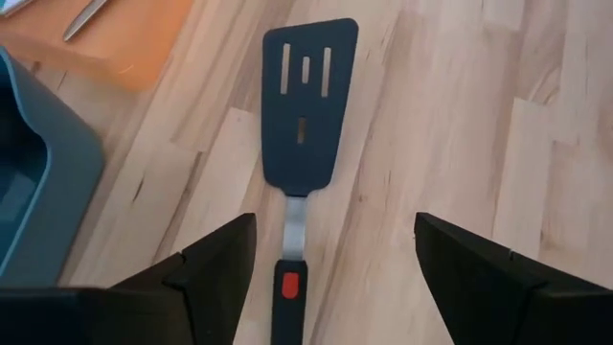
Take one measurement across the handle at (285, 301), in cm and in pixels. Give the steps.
Actual size ≈ 2.4 cm
Endpoints: (273, 301), (305, 303)
Size in pixels = sqrt((305 - 273)^2 + (303 - 301)^2) = 32 px
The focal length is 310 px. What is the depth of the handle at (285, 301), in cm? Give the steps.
Distance from the camera = focal length * actual size / size in pixels = 310 * 2.4 / 32 = 23.2 cm
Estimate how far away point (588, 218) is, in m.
0.297
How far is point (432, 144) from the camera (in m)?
0.302
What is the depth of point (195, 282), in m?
0.063
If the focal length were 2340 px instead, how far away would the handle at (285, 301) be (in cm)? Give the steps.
Distance from the camera = focal length * actual size / size in pixels = 2340 * 2.4 / 32 = 175.5 cm
